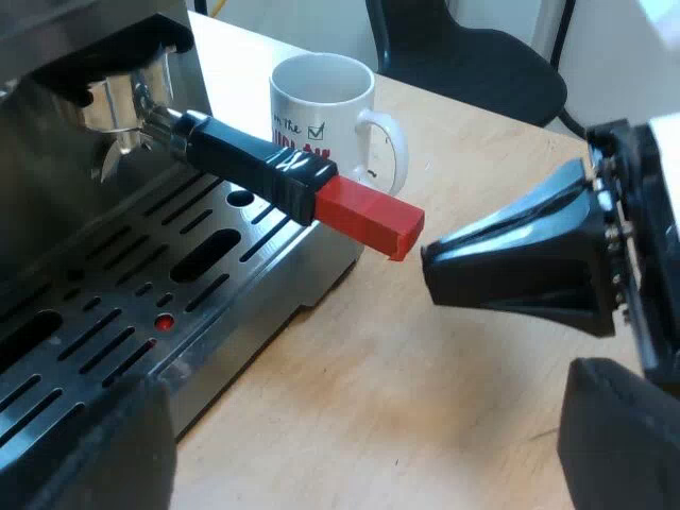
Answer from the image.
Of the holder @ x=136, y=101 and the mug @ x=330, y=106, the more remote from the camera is the mug.
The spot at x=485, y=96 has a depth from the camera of one thousand forty-one millimetres.
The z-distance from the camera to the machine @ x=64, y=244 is three hundred ninety-six millimetres.
